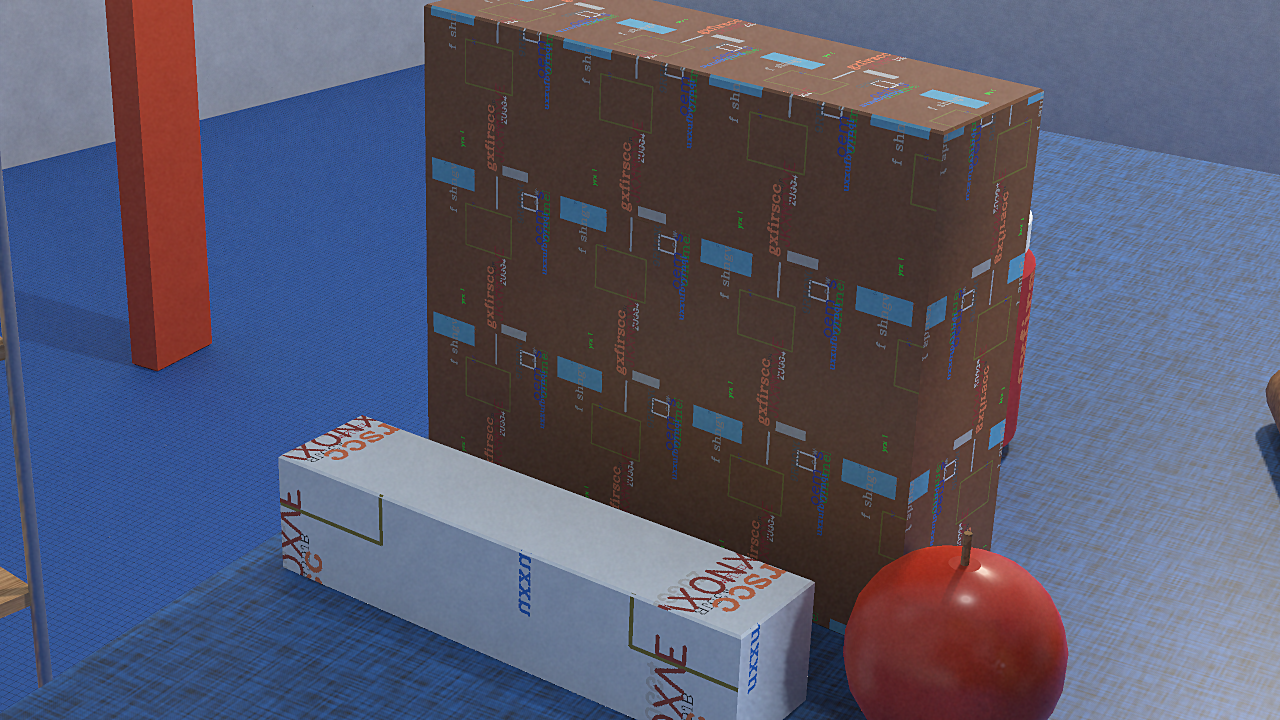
- What's the camera depth reading for the box seen at (545,578)? Answer in a sentence.
- I'd say 63 centimetres.
- How much is the distance from the spot at pixel (959,567) to the box seen at (545,578)? Tell me briefly.
- Just about 13 centimetres.
- Along the viewing direction, how far away is the spot at pixel (963,357)? Answer in a sentence.
- Its depth is about 64 centimetres.
- In this picture, how far from the camera is the spot at pixel (479,561)? Tell me briefly.
- Somewhere near 64 centimetres.
- What depth would a depth sensor at the camera report for the spot at pixel (404,583)? Tell me briefly.
- Depth: 67 centimetres.
- How much is the distance from the spot at pixel (326,71) to the spot at pixel (702,251)? Tell me briefly.
- Best guess: 379 centimetres.
- Along the viewing direction, how far away is the spot at pixel (959,567)? Answer in a sentence.
- That's 59 centimetres.
